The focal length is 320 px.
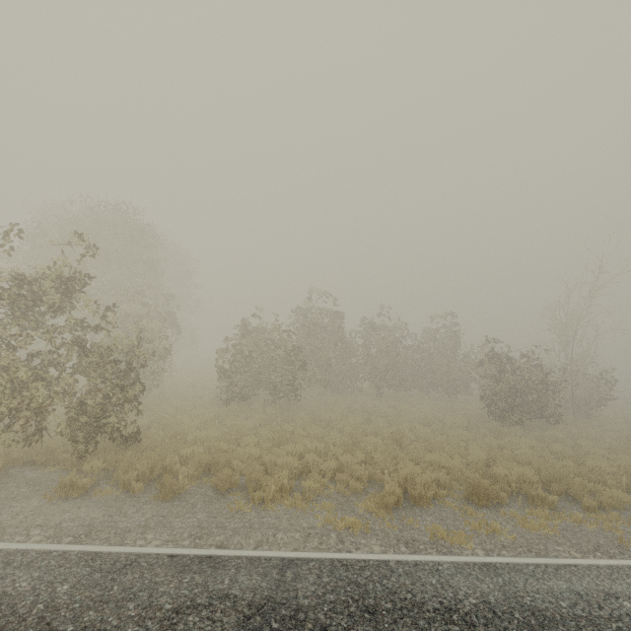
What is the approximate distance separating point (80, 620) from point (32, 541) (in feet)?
8.31

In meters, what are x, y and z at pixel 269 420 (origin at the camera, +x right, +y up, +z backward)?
(-2.04, -4.68, -14.07)

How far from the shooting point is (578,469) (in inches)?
404

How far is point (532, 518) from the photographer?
24.1 ft

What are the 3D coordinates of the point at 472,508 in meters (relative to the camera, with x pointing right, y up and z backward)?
(3.89, -4.76, -7.80)

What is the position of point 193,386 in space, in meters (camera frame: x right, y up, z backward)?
(-8.24, -4.84, -21.36)

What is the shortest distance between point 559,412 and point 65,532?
72.3 ft

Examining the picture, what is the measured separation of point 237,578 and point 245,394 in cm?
1245

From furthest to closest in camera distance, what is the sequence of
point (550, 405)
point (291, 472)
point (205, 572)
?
point (550, 405) > point (291, 472) > point (205, 572)

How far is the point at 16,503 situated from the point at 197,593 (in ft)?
16.5

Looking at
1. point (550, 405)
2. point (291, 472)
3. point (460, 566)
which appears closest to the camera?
point (460, 566)

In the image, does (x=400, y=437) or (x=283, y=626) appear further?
(x=400, y=437)

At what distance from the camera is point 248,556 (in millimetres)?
5156

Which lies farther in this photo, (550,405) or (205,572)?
(550,405)

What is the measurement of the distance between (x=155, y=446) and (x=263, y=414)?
18.9ft

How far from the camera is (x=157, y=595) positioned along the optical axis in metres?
4.18

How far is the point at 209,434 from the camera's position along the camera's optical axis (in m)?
10.8

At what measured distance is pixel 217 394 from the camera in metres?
16.3

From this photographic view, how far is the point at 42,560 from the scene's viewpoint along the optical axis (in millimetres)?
4691

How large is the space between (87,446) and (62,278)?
4.34 metres

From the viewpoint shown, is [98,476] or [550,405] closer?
[98,476]

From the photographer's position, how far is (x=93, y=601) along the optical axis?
4.00 meters

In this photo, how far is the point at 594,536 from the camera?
6.91m
